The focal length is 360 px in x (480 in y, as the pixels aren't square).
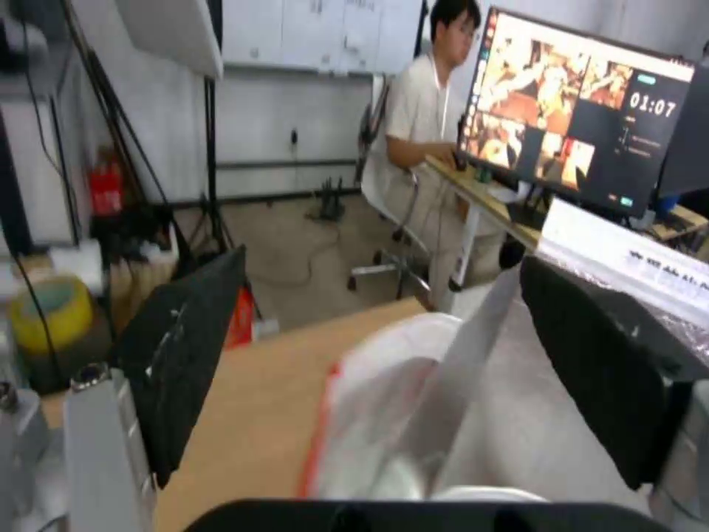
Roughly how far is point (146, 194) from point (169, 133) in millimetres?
368

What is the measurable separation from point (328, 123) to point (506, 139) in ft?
6.532

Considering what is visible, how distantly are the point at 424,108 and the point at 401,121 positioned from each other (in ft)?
0.437

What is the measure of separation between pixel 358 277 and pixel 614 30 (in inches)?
116.58

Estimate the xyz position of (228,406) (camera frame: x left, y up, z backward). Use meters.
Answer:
(0.180, -0.150, -0.512)

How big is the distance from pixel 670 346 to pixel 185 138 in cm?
275.9

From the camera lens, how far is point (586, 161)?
111.3cm

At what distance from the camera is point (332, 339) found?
651 millimetres

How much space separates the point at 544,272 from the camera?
11.5 cm

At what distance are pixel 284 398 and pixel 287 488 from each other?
11.6cm

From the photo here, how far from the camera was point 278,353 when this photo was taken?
0.604 metres

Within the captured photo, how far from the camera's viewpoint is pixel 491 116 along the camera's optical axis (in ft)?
3.844

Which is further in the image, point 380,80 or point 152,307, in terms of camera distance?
point 380,80

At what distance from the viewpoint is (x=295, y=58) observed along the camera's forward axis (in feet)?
8.009

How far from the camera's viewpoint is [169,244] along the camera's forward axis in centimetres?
199.5

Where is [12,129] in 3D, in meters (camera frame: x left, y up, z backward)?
(1.156, 0.351, -1.199)

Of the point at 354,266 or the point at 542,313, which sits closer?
the point at 542,313

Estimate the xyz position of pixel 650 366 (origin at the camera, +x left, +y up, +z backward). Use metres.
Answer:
(-0.066, -0.016, -0.079)

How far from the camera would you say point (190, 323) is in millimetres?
92

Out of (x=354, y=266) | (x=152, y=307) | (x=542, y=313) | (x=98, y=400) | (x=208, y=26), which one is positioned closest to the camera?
(x=98, y=400)

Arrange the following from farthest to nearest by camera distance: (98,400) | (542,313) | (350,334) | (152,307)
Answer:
(350,334) → (542,313) → (152,307) → (98,400)

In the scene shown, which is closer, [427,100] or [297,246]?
[427,100]

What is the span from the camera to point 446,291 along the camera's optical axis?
1563 mm
